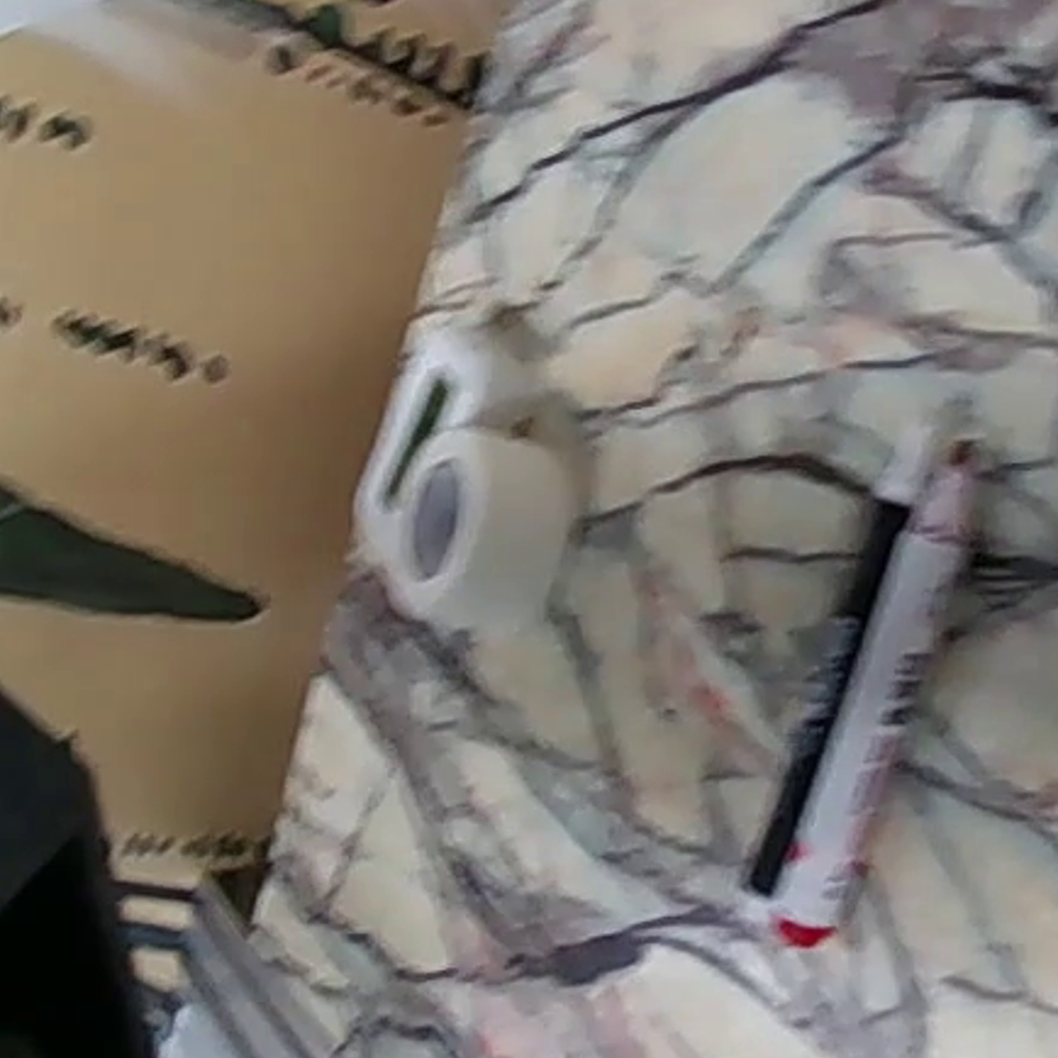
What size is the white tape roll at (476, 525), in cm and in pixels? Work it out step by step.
True span ≈ 6.7 cm
Opposite edges: (438, 623), (502, 434)
Span in pixels = √((502 − 438)² + (623 − 434)²) = 200 px
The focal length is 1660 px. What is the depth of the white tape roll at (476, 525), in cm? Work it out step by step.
Distance = focal length × true span ÷ span in pixels = 1660 × 6.7 ÷ 200 = 55.6 cm
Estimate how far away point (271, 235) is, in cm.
74.2
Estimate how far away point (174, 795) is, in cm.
74.3
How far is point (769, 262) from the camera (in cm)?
49.3
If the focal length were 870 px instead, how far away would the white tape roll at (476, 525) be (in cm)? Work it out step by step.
Distance = focal length × true span ÷ span in pixels = 870 × 6.7 ÷ 200 = 29.1 cm
